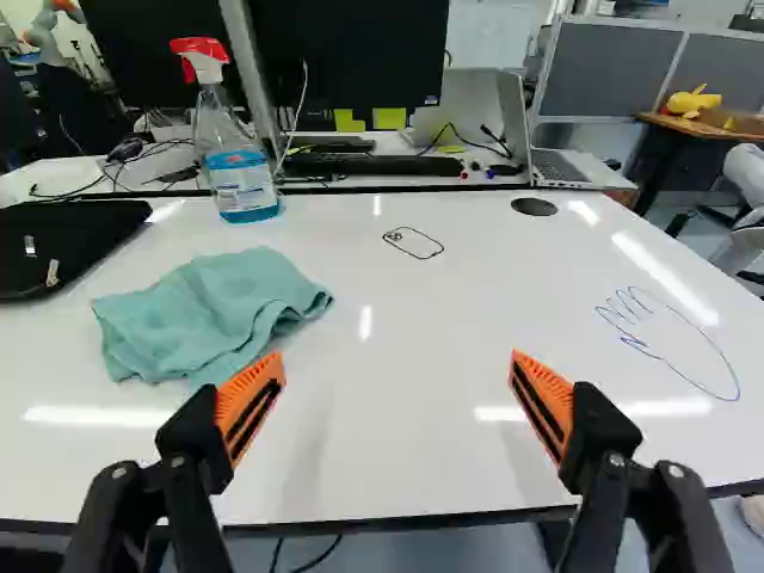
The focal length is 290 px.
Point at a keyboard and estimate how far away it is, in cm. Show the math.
Pixel: (303, 164)
Endpoints: (284, 164), (462, 165)
Span in pixels = √((462 - 284)² + (165 - 164)²) = 178 px
Physical span ≈ 43.3 cm
Depth = focal length × physical span / span in pixels = 290 × 43.3 / 178 = 70.5 cm
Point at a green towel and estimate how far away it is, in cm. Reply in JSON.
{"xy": [210, 315], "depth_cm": 30.3}
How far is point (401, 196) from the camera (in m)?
0.624
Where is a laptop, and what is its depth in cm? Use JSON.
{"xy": [553, 167], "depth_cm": 71.3}
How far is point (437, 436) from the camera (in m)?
0.227
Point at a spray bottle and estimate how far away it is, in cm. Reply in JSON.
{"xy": [234, 164], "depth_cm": 46.7}
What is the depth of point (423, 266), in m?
0.418
